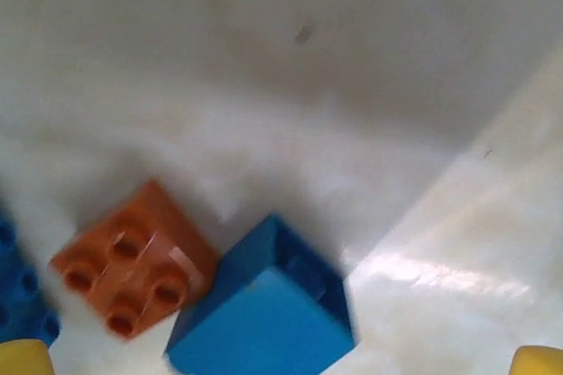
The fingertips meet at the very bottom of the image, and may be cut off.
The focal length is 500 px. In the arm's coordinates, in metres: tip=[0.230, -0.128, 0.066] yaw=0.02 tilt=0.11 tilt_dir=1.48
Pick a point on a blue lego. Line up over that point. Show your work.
Blue lego: pixel (261, 316)
Spot straight below the gripper: (277, 296)
Offset right in the image: about -0.004 m
Offset up in the image: about -0.006 m
Image right, in the arm's axes = (cos(yaw), sin(yaw)) = (cos(0.02), sin(0.02)) = (1.000, 0.020)
Image up, in the arm's axes = (-sin(yaw), cos(yaw)) = (-0.020, 1.000)
Move = offset right * image right + offset up * image up = -0.004 * (1.000, 0.020) + (-0.006) * (-0.020, 1.000) = (-0.004, -0.006) m
Target = tip + move = (0.230, -0.128) + (-0.004, -0.006) = (0.226, -0.134) m
Distance to move = sqrt((-0.004)^2 + (-0.006)^2) = 0.007 m
Lined up to begin with (within 0.02 m)? 0.007 < 0.02, so yes
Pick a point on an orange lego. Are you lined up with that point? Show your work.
Orange lego: pixel (134, 274)
Spot straight below the gripper: (277, 296)
Offset right in the image: about -0.038 m
Offset up in the image: about -0.002 m
Image right, in the arm's axes = (cos(yaw), sin(yaw)) = (cos(0.02), sin(0.02)) = (1.000, 0.020)
Image up, in the arm's axes = (-sin(yaw), cos(yaw)) = (-0.020, 1.000)
Move = offset right * image right + offset up * image up = -0.038 * (1.000, 0.020) + (-0.002) * (-0.020, 1.000) = (-0.038, -0.003) m
Target = tip + move = (0.230, -0.128) + (-0.038, -0.003) = (0.192, -0.131) m
Distance to move = sqrt((-0.038)^2 + (-0.003)^2) = 0.038 m
Lined up (within 0.02 m)? 0.038 >= 0.02, so no
